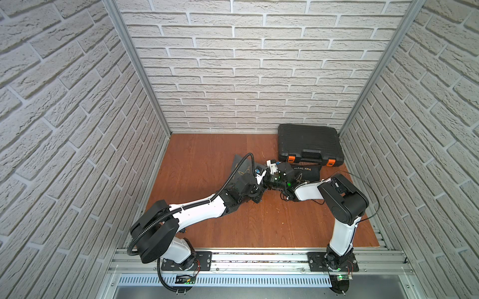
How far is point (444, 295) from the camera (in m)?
0.622
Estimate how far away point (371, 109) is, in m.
0.975
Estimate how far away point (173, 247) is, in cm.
53.4
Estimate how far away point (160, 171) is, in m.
1.029
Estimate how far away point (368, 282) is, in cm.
71.9
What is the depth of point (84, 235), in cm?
62.0
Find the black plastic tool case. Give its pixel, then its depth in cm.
(323, 141), 112.5 cm
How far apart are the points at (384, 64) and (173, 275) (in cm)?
133.7
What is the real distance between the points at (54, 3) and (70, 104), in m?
0.273
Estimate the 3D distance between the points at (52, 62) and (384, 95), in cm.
127.2
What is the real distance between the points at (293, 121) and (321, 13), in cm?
58.5
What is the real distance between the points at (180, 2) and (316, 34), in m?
0.584
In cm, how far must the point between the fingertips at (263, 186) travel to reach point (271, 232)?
21.3
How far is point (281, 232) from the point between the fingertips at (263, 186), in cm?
22.3
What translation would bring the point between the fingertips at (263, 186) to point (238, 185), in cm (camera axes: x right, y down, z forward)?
-10.8, -4.5, -20.1
